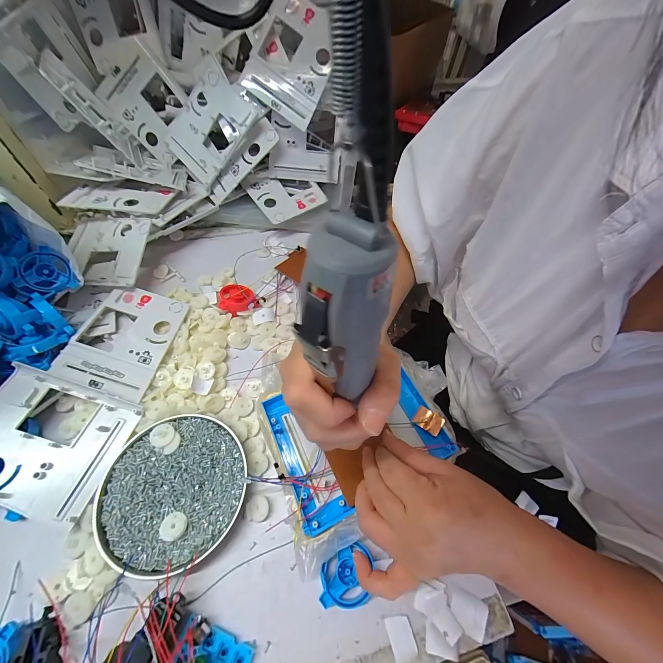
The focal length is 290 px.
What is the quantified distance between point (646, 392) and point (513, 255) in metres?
0.131

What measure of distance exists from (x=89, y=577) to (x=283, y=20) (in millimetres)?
699

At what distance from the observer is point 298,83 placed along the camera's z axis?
44.3 cm

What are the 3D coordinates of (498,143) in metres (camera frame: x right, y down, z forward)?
(0.134, -0.152, 0.233)

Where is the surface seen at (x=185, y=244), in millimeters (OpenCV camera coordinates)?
(-254, -151, 504)

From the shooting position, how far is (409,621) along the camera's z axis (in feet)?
0.833

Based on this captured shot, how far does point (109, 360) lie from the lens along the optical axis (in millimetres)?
352

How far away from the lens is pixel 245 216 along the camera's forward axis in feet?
1.716

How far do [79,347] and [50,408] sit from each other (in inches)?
2.91

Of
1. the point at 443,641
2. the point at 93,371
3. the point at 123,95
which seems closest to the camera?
the point at 443,641

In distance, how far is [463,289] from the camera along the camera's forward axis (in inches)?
12.49

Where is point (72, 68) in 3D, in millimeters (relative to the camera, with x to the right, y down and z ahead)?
(-403, -411, 451)

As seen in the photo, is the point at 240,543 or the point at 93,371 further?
the point at 93,371

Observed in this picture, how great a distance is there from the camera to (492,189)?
25.7 cm

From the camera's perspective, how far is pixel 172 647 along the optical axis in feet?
0.721

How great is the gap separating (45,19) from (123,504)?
656 millimetres

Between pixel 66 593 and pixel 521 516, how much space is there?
1.259 ft

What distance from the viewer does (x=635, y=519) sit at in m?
0.239

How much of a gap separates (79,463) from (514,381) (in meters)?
0.432

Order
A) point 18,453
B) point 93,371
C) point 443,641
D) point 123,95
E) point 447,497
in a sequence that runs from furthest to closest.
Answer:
point 123,95, point 93,371, point 18,453, point 443,641, point 447,497

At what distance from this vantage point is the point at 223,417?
33.8 cm

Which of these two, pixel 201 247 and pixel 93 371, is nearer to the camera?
pixel 93 371

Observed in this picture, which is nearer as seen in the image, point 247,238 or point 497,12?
point 247,238
